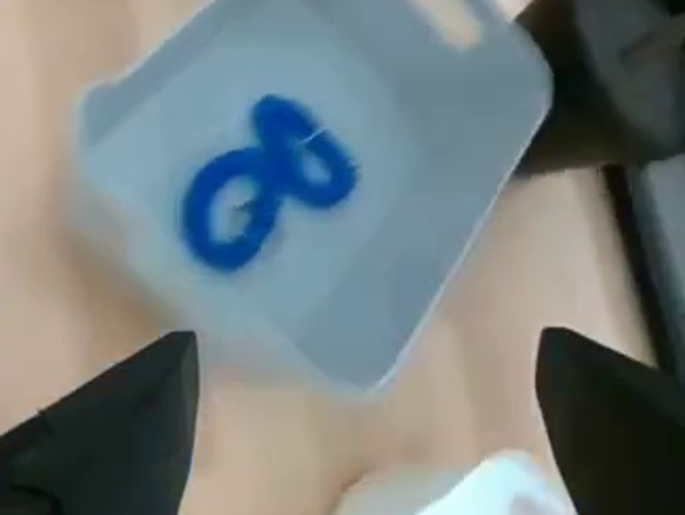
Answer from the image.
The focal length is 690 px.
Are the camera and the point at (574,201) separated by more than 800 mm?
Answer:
no
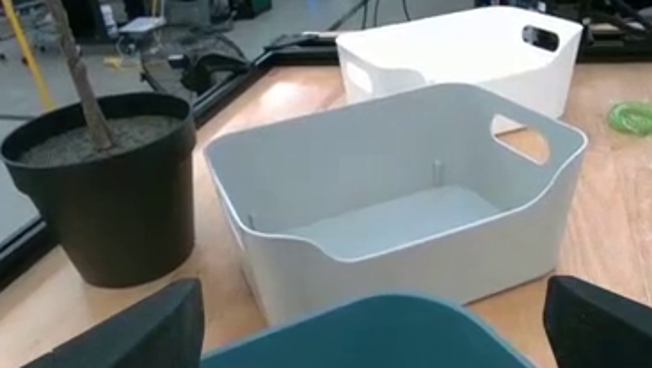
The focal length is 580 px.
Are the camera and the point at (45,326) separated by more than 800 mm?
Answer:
no
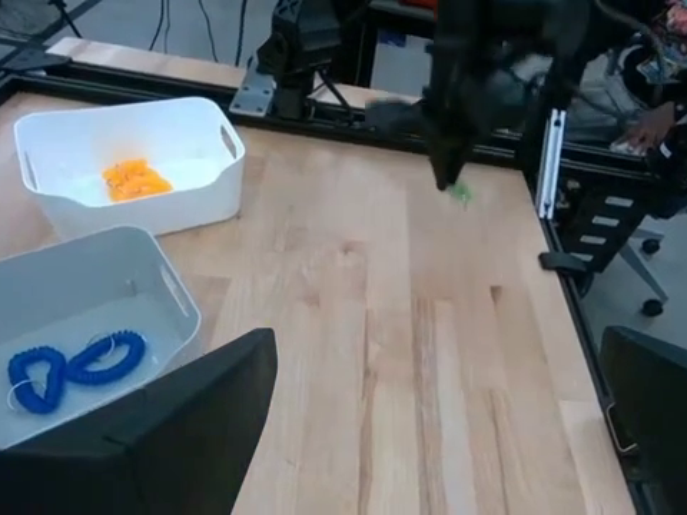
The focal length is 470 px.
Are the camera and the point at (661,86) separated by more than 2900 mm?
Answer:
no
